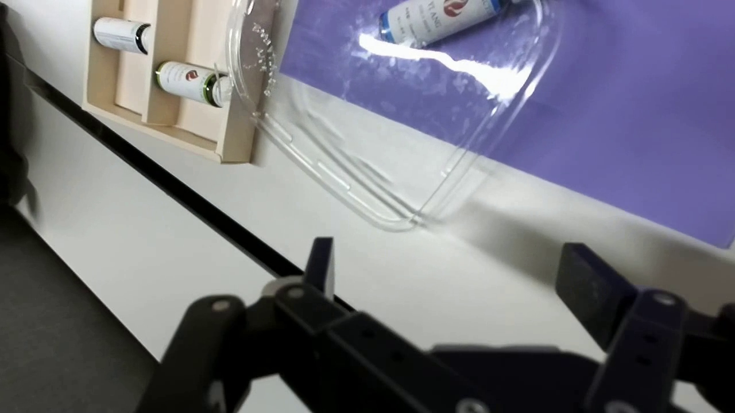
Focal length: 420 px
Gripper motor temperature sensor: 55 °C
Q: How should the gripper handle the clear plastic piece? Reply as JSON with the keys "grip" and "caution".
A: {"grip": "hold it gently by the rim", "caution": "avoid squeezing hard, as thin plastic can bend or crack"}
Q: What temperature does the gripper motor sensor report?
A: The gripper motor sensor reports 55 °C.
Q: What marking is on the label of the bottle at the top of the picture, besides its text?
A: A red, flame-like logo
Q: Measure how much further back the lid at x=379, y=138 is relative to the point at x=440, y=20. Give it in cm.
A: 4.8 cm.
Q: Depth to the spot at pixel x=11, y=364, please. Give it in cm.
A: The depth is 37.1 cm.
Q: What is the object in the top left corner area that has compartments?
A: It is a light wooden box with dividers, holding small bottles.
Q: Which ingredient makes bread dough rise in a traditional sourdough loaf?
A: A sourdough starter (wild yeast)
